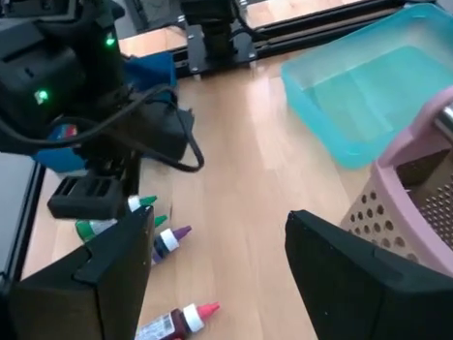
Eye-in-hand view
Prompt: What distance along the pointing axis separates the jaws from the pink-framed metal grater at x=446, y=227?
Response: 6.5 in

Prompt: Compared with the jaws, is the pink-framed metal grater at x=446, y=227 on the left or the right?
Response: right

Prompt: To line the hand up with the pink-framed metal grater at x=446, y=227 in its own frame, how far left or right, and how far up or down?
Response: right by 9.2 in / down by 4.1 in

